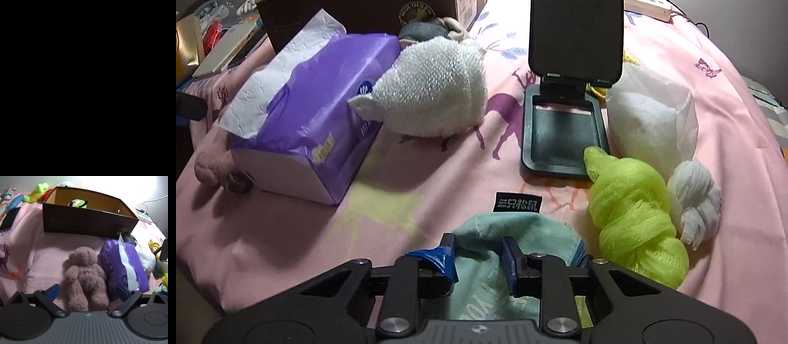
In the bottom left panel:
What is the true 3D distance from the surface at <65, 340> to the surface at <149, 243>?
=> Approximately 50.8 cm
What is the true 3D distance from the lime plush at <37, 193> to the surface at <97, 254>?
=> Approximately 48.5 cm
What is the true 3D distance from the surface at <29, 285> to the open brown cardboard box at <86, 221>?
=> Approximately 23.9 cm
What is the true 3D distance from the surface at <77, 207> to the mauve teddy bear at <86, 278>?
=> Approximately 18.1 cm
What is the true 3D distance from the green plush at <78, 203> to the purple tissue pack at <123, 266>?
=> Approximately 28.4 cm
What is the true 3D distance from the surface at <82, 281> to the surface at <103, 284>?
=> Approximately 4.8 cm
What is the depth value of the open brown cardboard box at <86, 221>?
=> Approximately 27.6 cm
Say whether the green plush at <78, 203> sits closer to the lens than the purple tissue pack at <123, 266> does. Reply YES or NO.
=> NO
